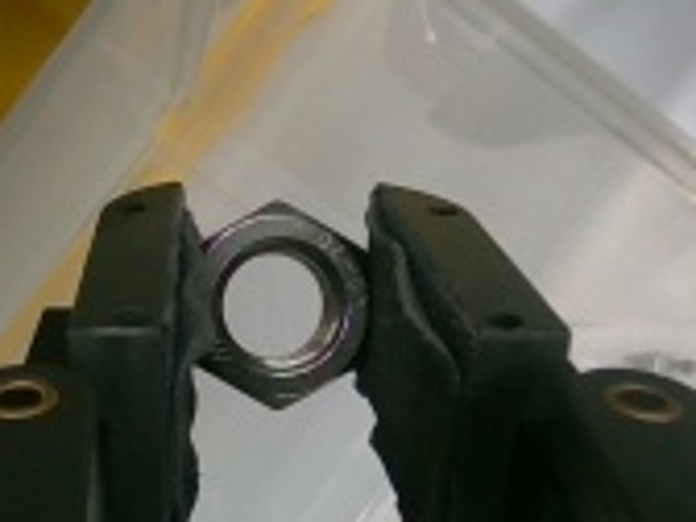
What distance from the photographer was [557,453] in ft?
0.269

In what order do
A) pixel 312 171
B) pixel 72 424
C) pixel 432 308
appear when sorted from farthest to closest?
1. pixel 312 171
2. pixel 432 308
3. pixel 72 424

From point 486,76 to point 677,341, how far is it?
13.8 cm

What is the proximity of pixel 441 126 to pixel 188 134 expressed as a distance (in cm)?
11.0

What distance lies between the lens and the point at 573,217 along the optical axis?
1.301ft

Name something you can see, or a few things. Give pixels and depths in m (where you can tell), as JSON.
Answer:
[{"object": "pulled-out clear drawer", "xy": [582, 155]}, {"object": "hex nut", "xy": [283, 304], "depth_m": 0.365}]

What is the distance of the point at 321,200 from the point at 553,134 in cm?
10.4

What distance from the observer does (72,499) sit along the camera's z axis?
63 millimetres

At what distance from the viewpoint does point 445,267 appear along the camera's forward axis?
97mm

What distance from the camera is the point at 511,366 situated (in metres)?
0.083

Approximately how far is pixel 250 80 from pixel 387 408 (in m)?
0.281

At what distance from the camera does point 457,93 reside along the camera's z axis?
39.0 centimetres

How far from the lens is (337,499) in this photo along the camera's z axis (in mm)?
364

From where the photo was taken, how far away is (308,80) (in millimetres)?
376

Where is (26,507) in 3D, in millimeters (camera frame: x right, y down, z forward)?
(-23, 18, 62)

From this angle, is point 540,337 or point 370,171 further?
point 370,171

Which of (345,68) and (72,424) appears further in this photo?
(345,68)

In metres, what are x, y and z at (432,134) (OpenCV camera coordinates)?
(0.034, -0.052, 0.386)
